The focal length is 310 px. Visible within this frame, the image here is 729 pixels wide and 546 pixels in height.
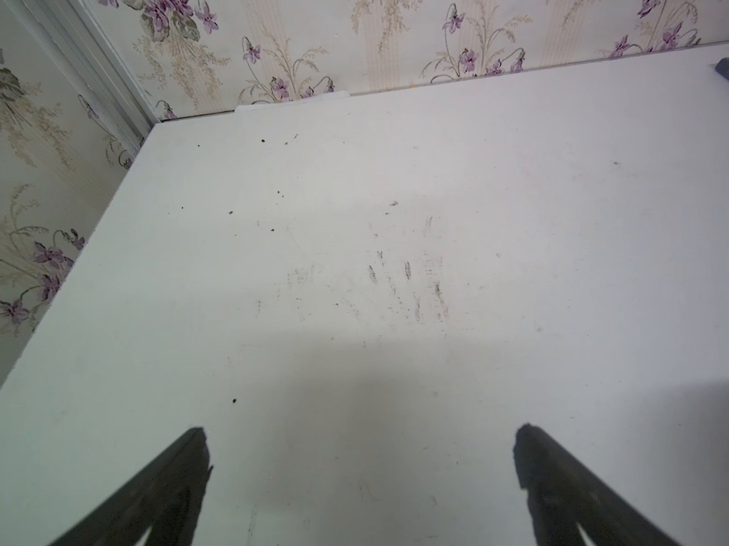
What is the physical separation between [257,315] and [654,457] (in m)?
0.229

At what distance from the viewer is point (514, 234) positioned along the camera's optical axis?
0.724 ft

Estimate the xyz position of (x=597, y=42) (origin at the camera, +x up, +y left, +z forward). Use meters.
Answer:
(0.257, -0.277, 0.352)

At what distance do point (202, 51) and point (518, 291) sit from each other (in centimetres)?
41.4

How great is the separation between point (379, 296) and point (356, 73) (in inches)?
11.34

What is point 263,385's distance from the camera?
0.612 ft

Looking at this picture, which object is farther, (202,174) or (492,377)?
(202,174)

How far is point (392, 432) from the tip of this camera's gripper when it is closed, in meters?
0.074

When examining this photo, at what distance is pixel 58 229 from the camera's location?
1.054 feet

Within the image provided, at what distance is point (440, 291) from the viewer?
0.203 meters

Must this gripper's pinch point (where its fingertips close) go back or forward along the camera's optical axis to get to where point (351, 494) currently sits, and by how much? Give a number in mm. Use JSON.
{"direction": "forward", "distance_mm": 55}

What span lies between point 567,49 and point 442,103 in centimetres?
17.7

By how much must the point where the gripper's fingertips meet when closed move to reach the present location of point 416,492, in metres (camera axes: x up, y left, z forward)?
(-0.049, -0.022, 0.051)

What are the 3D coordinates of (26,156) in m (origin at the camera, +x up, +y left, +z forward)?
(0.105, 0.324, 0.300)

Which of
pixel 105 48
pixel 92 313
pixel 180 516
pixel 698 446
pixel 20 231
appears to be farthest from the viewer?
pixel 105 48

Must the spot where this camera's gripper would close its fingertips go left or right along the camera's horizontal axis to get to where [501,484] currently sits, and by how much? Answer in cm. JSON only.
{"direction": "right", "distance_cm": 6.2}

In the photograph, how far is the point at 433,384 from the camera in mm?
173

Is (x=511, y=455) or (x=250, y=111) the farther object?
(x=250, y=111)

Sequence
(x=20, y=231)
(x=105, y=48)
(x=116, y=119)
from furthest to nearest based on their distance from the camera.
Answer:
(x=116, y=119) > (x=105, y=48) > (x=20, y=231)

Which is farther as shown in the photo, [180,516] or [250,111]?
[250,111]

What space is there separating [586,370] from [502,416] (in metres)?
0.053

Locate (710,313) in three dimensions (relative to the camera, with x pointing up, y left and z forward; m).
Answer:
(-0.022, -0.199, 0.171)

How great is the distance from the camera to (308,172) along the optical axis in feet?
0.964

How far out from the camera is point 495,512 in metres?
0.139

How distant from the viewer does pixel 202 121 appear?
381 millimetres

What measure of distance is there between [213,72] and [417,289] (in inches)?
14.20

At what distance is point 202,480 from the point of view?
0.307 feet
